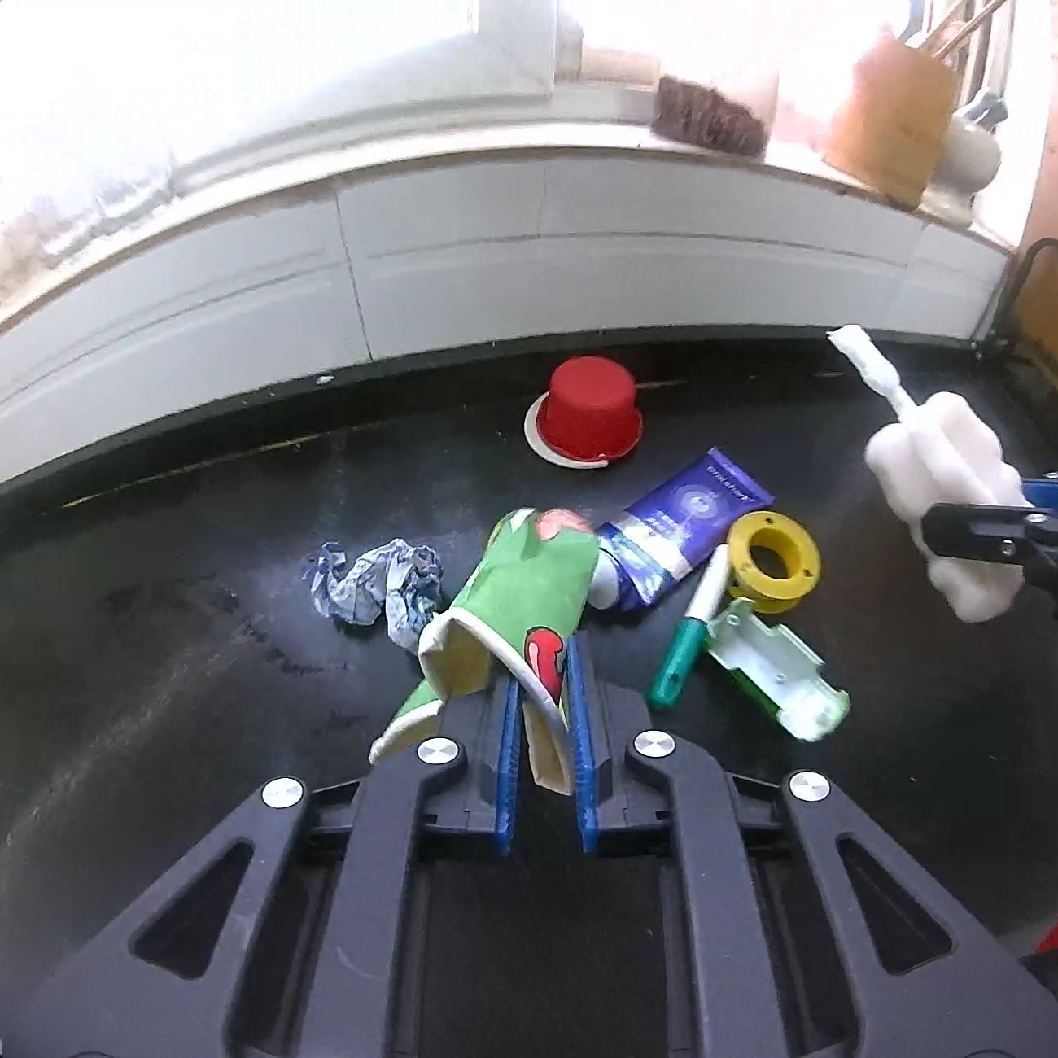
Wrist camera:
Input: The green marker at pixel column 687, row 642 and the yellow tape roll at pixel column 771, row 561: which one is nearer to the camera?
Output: Closer: the green marker
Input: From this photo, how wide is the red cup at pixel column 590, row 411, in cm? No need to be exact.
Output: Around 7 centimeters, I'd say.
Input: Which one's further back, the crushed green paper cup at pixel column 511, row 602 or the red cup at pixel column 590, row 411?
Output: It would be the red cup.
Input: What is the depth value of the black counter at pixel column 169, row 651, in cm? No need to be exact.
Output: Depth: 23 centimeters.
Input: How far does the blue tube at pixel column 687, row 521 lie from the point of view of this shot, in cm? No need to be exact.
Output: Estimated at 27 centimeters.
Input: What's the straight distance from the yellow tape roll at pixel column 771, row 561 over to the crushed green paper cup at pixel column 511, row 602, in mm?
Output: Approximately 200 millimeters.
